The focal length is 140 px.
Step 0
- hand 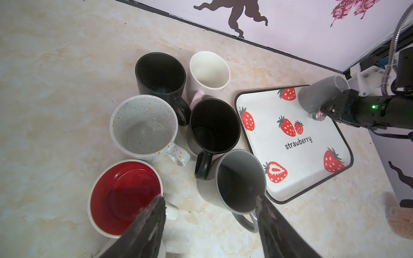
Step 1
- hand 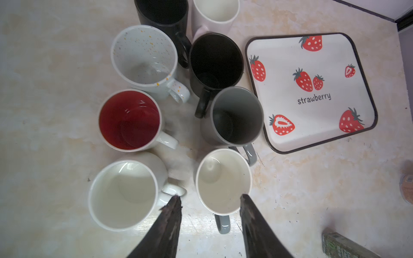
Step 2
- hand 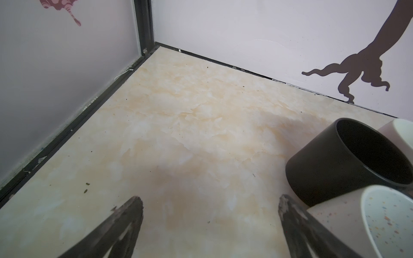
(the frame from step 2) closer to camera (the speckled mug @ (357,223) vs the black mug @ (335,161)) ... speckled mug
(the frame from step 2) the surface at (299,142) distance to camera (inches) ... 10.9
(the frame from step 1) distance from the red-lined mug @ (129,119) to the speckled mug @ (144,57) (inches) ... 4.4
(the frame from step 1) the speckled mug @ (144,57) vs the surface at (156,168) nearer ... surface at (156,168)
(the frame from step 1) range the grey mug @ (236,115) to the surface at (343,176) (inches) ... 12.8
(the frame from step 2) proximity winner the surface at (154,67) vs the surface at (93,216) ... surface at (93,216)
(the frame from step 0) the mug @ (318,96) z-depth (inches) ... 16.4
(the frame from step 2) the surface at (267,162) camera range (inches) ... 9.2
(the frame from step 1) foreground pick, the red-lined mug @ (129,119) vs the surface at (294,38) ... red-lined mug @ (129,119)
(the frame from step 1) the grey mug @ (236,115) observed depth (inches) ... 11.0
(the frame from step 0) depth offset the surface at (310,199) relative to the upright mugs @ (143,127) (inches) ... 2.9
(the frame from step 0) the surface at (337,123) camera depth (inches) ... 19.7
